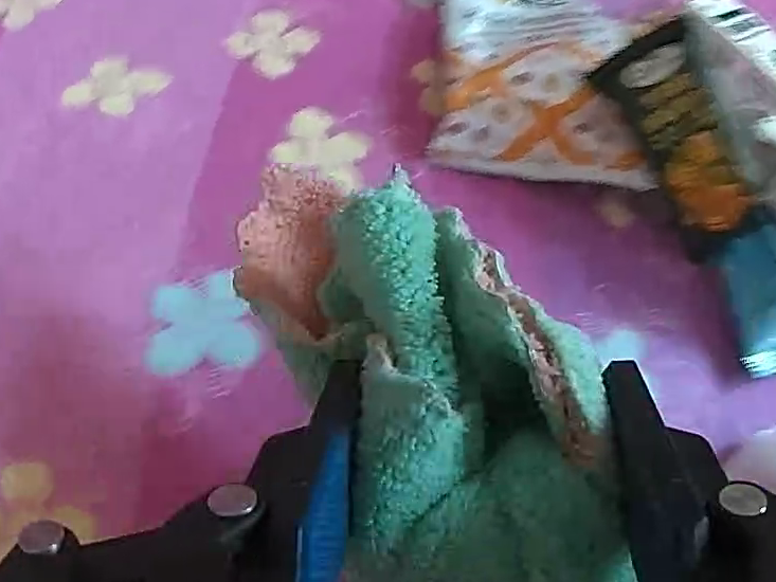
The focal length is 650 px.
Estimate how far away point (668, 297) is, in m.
0.249
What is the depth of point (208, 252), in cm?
20.2
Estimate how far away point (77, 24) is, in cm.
24.2
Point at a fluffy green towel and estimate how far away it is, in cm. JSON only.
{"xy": [488, 543], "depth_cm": 9.4}
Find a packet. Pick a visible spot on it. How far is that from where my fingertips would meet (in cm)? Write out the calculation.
Where the fingertips would meet: pixel (476, 382), depth ≈ 13.1 cm
Packet: pixel (652, 79), depth ≈ 24.0 cm
Forward = object depth - fingertip depth = 24.0 - 13.1 = 10.9 cm
Right of the fingertips ≈ 6.7 cm
Down from the fingertips ≈ -8.6 cm
Straight-line distance = sqrt(forward^2 + right^2 + down^2) = sqrt(10.9^2 + 6.7^2 + (-8.6)^2) = 15.4 cm
